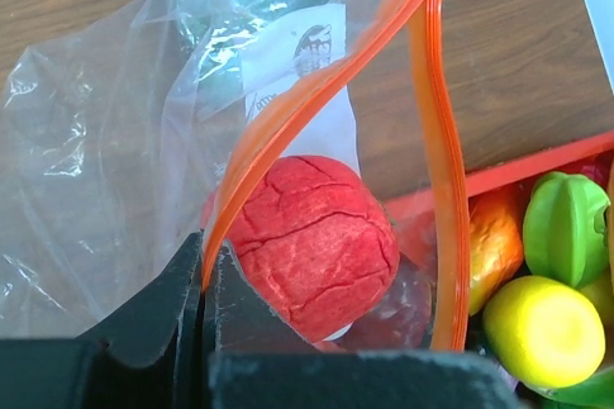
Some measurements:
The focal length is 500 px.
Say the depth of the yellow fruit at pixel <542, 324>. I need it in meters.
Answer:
0.327 meters
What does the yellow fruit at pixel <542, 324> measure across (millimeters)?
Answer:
72 millimeters
